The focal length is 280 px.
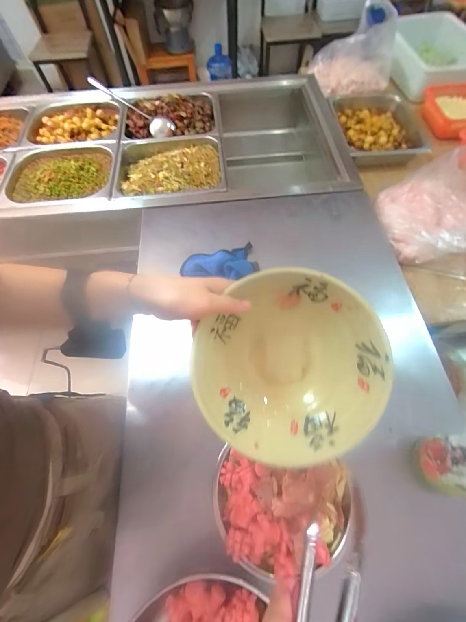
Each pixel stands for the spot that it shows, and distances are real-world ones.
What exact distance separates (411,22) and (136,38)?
190.8 cm

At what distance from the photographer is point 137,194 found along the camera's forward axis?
31.29 inches

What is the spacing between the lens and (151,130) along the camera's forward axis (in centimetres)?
89.3

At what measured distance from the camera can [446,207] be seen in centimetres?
58.3

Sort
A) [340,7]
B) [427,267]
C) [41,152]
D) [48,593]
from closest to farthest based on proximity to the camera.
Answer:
[48,593]
[427,267]
[41,152]
[340,7]

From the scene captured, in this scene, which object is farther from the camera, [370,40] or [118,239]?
[370,40]

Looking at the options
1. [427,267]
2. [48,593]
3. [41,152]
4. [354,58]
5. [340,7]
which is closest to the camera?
[48,593]

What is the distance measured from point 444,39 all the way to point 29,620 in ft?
6.086

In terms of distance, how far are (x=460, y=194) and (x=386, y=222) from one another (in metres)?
0.150

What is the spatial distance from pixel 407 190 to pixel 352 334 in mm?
511

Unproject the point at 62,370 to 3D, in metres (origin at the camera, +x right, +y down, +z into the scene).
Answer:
(-0.346, 0.120, 0.558)

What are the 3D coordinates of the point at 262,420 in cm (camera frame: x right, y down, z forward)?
(3.8, 14.3, 35.9)

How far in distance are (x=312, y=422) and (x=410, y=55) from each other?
1.250 metres

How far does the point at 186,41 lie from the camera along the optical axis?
2102mm

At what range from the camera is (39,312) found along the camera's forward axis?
31.7 centimetres

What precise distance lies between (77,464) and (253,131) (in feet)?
4.106

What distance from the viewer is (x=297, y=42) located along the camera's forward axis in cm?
193.8

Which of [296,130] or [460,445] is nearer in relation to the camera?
[460,445]

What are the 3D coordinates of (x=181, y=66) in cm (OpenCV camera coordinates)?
(-41.4, -194.8, 220.6)

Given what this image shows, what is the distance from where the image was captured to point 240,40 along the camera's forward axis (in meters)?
2.072

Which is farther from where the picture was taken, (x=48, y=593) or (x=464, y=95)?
(x=464, y=95)

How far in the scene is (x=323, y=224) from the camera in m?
0.698

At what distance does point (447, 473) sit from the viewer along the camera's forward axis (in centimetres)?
37.5
